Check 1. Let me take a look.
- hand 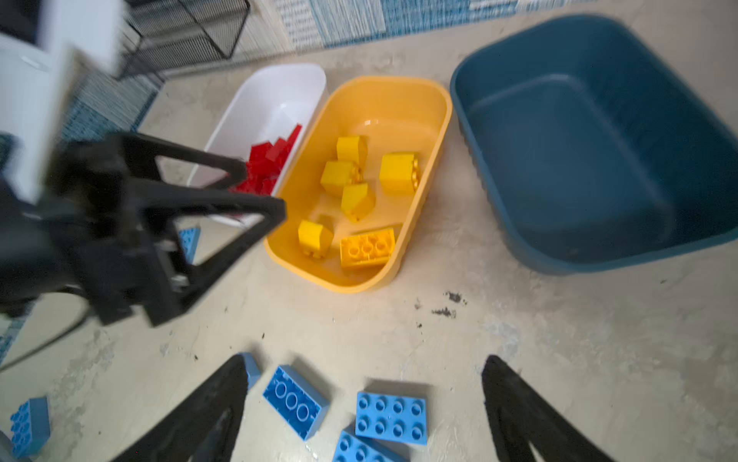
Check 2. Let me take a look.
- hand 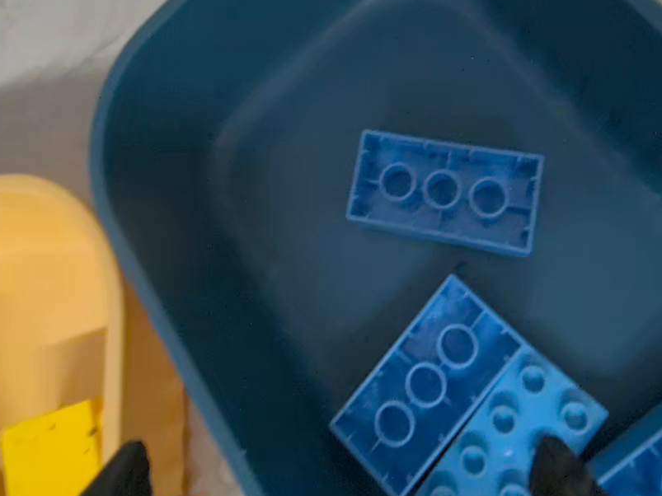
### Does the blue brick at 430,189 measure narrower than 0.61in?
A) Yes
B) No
B)

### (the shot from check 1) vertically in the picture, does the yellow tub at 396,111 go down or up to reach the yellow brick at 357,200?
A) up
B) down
B)

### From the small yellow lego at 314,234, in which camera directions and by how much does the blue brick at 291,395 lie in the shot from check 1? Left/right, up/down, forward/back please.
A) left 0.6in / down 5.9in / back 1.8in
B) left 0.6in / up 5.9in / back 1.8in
A)

